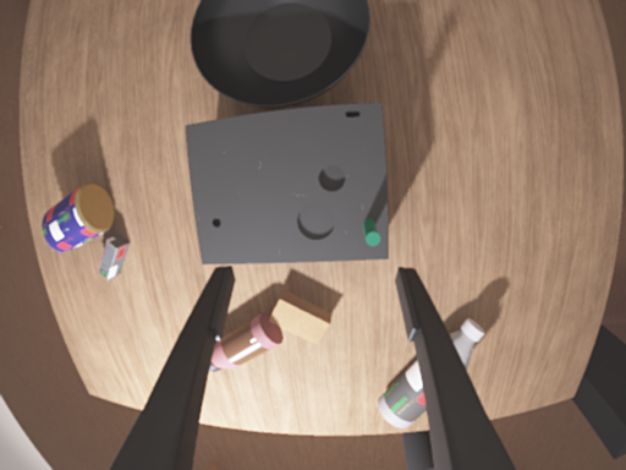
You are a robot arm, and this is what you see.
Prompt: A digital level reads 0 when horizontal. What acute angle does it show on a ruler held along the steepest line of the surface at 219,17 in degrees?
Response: Approximately 54 deg

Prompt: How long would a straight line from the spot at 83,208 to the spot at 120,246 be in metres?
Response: Approximately 0.077 metres

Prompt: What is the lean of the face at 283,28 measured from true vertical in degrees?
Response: Approximately 90 deg

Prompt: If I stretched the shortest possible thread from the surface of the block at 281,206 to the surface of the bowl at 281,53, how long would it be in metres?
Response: Approximately 0.005 metres

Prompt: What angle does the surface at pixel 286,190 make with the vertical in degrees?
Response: Approximately 90 deg

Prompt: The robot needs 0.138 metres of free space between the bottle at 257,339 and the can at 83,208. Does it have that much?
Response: Yes

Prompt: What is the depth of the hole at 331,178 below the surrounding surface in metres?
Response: Approximately 0.006 metres

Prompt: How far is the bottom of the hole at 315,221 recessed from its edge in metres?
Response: Approximately 0.003 metres

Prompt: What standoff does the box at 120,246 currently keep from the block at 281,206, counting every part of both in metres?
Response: Approximately 0.159 metres

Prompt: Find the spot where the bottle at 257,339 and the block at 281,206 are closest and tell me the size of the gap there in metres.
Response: Approximately 0.085 metres

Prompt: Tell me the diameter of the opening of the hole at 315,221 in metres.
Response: Approximately 0.035 metres

